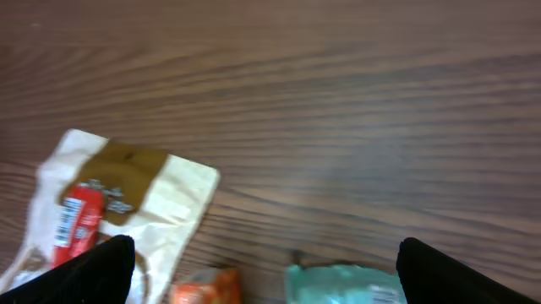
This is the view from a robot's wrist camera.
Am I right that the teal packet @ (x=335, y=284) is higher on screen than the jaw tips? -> Nope.
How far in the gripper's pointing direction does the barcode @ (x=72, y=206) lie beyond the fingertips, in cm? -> 8.9 cm along the approach axis.
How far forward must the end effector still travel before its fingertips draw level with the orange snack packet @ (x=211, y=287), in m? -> Approximately 0.035 m.
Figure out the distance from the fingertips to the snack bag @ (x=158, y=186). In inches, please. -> About 5.5 in from the snack bag @ (x=158, y=186).
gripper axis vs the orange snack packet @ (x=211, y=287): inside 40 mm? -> nope
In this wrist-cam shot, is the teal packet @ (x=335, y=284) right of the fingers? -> yep
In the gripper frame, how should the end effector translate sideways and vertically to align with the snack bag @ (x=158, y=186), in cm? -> Move the gripper 8.3 cm left and 3.9 cm down.
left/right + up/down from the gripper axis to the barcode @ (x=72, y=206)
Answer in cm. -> The alignment correction needed for the barcode @ (x=72, y=206) in the gripper's own frame is 14.2 cm left and 4.7 cm down.
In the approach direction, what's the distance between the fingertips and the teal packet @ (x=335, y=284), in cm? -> Still 4.6 cm.
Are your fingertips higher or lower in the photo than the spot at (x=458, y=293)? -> In the photo, the fingertips appear higher than the spot at (x=458, y=293).
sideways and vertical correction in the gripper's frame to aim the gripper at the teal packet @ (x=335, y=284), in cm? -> It's 4.1 cm right and 7.3 cm down.
